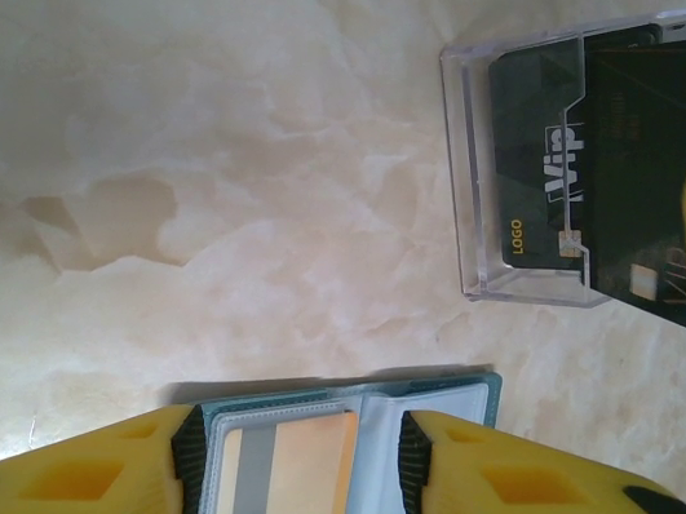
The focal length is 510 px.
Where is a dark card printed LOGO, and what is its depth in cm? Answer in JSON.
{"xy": [553, 145], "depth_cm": 19.5}
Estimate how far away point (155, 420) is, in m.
0.08
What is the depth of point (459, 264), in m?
0.22
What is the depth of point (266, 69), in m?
0.16
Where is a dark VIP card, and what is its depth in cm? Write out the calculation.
Location: (653, 101)
Edges: (651, 47), (651, 311)
Apparent size = 311 - 47 = 264 px
Real size ≈ 8.6 cm
Distance = focal length × real size / apparent size = 510 × 8.6 / 264 = 16.6 cm
